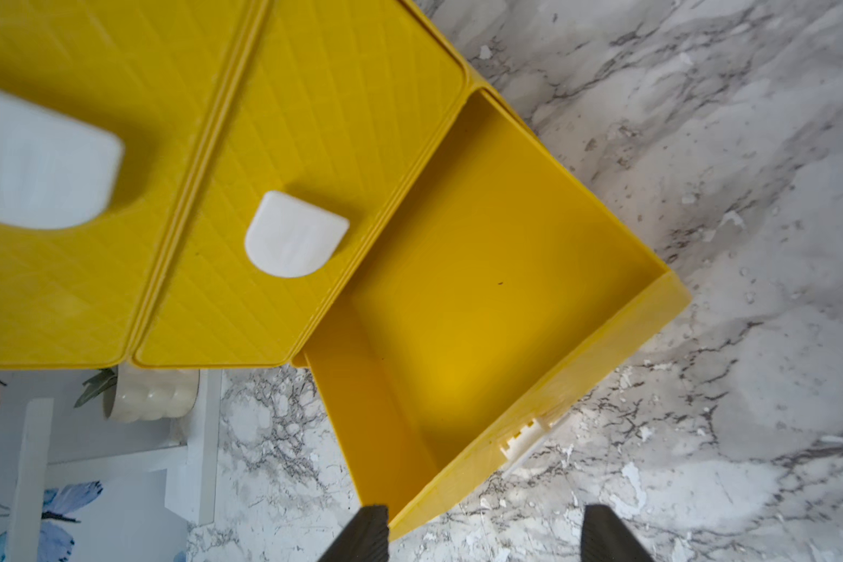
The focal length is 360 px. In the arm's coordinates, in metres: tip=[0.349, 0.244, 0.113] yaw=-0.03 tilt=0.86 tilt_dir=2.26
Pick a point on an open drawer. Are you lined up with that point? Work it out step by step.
Open drawer: pixel (486, 294)
Spot straight below the gripper: (607, 461)
Error right in the picture ≈ -0.068 m
Error up in the picture ≈ 0.086 m
Picture right, in the arm's axes = (cos(yaw), sin(yaw)) = (cos(-0.03), sin(-0.03)) = (1.000, -0.030)
Picture up, in the arm's axes = (-sin(yaw), cos(yaw)) = (0.030, 1.000)
Move = error right * picture right + error up * picture up = -0.068 * (1.000, -0.030) + 0.086 * (0.030, 1.000) = (-0.065, 0.088) m
Target = tip + move = (0.349, 0.244) + (-0.065, 0.088) = (0.284, 0.332) m
Length of the move = sqrt((-0.065)^2 + 0.088^2) = 0.109 m
Lined up (within 0.02 m)? 0.109 >= 0.02, so no
